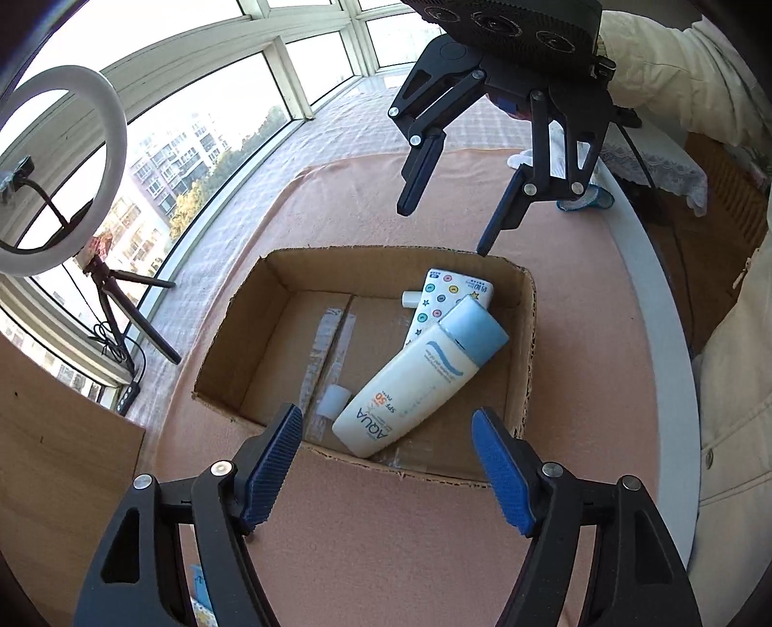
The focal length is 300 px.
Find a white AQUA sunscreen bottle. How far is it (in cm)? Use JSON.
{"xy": [448, 353], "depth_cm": 18.7}
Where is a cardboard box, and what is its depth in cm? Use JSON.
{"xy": [314, 319], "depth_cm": 30.5}
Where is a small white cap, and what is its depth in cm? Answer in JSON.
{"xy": [336, 397], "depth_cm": 23.9}
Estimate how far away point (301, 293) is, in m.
0.328
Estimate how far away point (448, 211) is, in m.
0.354
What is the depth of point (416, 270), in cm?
25.7
